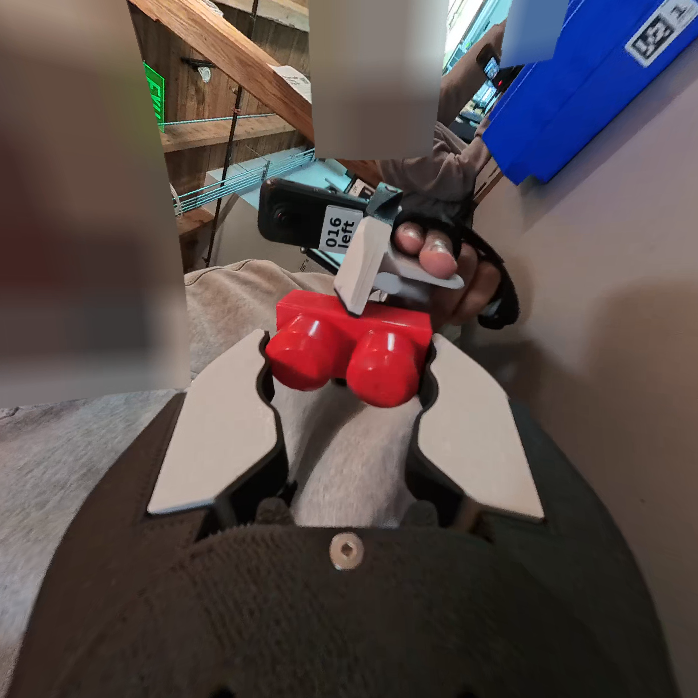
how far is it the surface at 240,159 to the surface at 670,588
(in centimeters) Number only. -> 559.4
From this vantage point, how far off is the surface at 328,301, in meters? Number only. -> 0.128
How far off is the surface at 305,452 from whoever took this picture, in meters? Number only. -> 0.282
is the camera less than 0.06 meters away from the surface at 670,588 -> no
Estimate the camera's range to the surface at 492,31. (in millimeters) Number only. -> 808
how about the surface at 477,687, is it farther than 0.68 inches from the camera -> yes
